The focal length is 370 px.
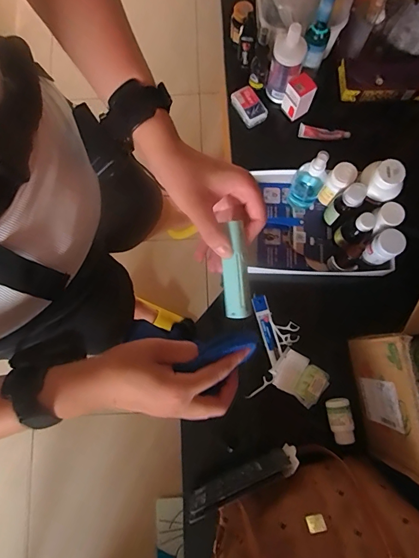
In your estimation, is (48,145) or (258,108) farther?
(258,108)

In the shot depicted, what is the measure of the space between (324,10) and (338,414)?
70.0cm

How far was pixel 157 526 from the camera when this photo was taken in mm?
1116

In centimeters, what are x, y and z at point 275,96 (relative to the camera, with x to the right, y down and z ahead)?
(13.9, -38.4, 78.5)

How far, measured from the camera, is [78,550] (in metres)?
1.12

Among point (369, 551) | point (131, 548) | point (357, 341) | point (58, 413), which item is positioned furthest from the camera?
point (131, 548)

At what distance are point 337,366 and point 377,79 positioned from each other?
1.987ft

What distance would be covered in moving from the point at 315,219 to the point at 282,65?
298 mm

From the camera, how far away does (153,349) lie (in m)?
0.34

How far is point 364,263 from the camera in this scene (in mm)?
708

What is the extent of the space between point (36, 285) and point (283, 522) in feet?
1.57

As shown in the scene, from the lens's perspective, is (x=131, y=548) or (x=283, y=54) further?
(x=131, y=548)

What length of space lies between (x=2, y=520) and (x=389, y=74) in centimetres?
156.5

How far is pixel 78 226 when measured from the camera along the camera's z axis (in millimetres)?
382

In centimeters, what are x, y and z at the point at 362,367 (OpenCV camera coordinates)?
(27.0, 15.6, 65.8)

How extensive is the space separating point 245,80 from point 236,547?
0.84m

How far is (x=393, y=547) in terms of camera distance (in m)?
0.47

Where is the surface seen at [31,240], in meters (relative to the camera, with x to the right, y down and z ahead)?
(-0.162, -0.035, 0.340)

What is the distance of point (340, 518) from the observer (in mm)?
529

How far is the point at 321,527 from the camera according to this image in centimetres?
51.7

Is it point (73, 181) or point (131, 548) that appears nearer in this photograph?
point (73, 181)

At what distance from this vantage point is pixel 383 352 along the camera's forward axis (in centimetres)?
57.3

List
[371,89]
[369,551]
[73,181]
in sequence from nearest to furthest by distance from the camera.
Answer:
[73,181]
[369,551]
[371,89]
